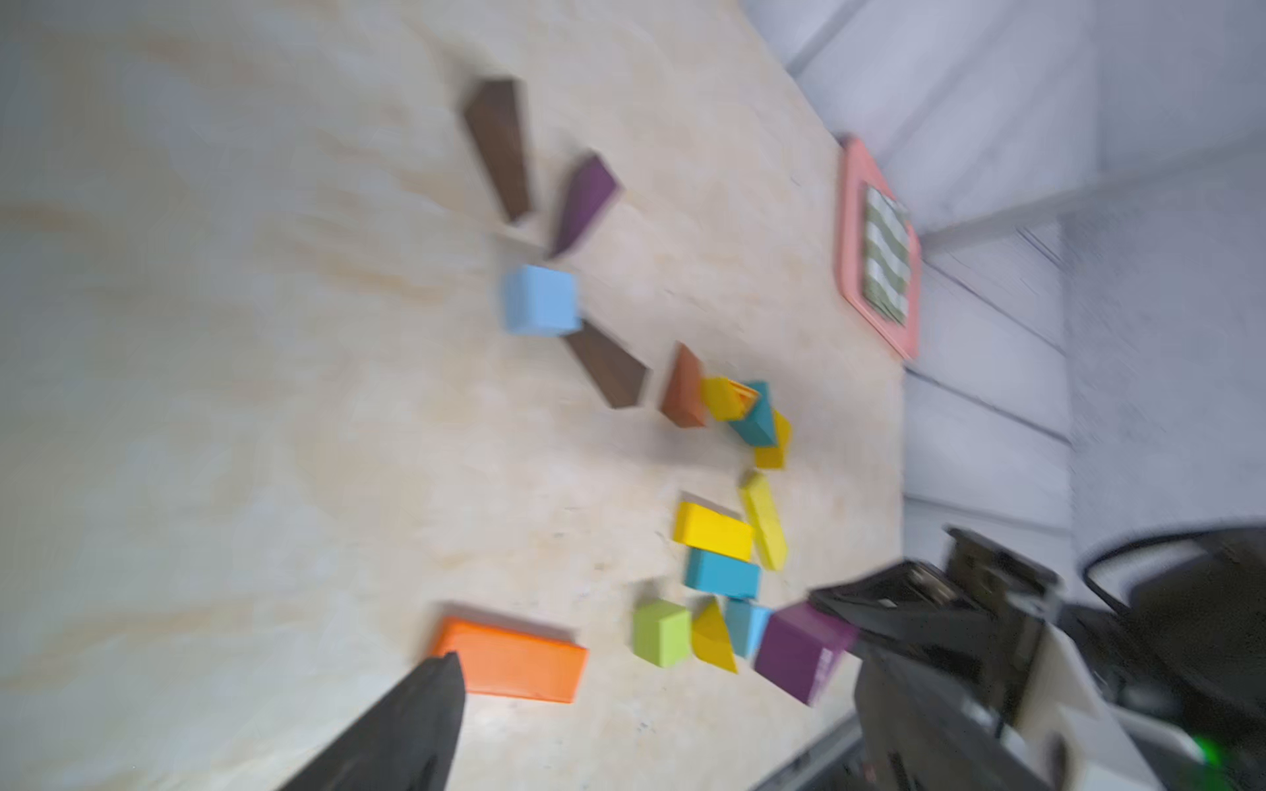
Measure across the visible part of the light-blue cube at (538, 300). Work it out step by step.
True size ≈ 4.0 cm
Edges: (503, 300), (577, 300)
Size in pixels = 577 − 503 = 74 px
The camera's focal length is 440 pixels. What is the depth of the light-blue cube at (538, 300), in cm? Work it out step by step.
Distance from the camera = focal length × true size / size in pixels = 440 × 4.0 / 74 = 23.8 cm
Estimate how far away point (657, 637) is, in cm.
29.1
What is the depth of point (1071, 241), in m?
0.687
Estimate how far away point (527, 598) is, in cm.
25.7
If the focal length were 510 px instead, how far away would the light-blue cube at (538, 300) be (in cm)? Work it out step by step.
Distance from the camera = focal length × true size / size in pixels = 510 × 4.0 / 74 = 27.6 cm
